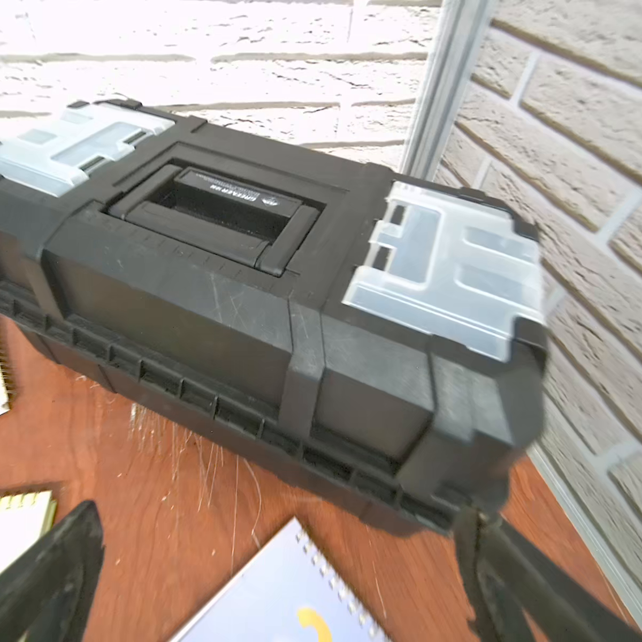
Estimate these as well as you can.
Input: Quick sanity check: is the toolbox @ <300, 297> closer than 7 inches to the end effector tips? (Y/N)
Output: Y
